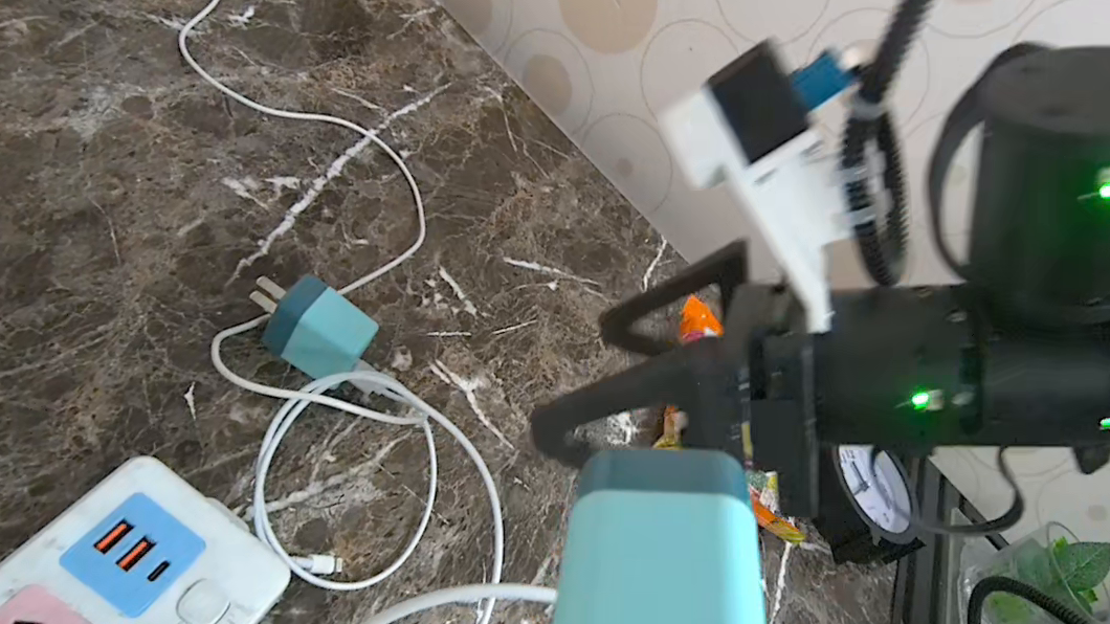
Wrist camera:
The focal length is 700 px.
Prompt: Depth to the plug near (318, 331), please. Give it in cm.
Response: About 35.1 cm

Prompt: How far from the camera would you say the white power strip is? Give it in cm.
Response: About 27.7 cm

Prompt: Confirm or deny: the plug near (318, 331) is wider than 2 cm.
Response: Yes

